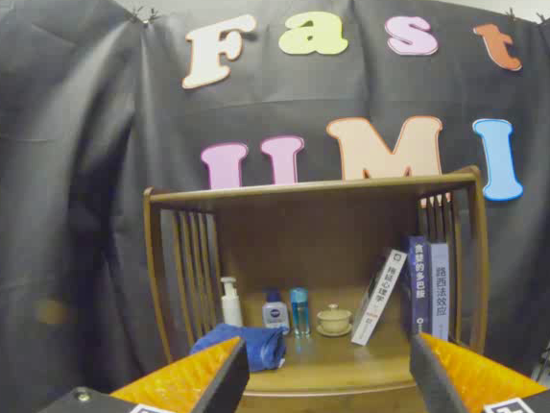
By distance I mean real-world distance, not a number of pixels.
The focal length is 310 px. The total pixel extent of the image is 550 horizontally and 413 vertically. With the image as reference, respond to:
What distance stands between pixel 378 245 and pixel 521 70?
1.03m

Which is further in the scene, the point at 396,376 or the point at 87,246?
the point at 87,246

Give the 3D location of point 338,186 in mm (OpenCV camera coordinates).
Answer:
(95, -35, 467)

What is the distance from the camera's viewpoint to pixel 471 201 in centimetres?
44.2

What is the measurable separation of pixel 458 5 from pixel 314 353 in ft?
5.45

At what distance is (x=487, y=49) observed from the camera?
2.955ft

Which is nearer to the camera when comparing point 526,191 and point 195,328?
point 195,328

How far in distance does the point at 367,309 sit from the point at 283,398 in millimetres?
277

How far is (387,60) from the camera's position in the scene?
926mm

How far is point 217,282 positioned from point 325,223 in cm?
32.8

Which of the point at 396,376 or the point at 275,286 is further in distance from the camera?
the point at 275,286

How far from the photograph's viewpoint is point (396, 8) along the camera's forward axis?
0.99 m

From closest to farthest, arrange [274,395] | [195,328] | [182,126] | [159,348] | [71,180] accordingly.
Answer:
[274,395], [195,328], [71,180], [159,348], [182,126]

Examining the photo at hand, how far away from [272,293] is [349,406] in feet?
1.23

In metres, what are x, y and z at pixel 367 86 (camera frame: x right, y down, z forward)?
(0.278, -0.444, 0.909)

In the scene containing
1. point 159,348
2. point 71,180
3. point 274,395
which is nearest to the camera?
point 274,395

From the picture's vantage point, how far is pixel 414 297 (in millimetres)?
550

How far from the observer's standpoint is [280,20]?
101.1 centimetres

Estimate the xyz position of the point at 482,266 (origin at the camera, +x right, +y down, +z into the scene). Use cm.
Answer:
(32.2, 10.7, 40.8)

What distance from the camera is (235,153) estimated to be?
91.9 cm

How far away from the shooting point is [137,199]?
0.89 m

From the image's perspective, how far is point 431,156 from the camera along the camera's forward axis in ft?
2.73

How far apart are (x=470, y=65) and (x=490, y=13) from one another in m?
0.53
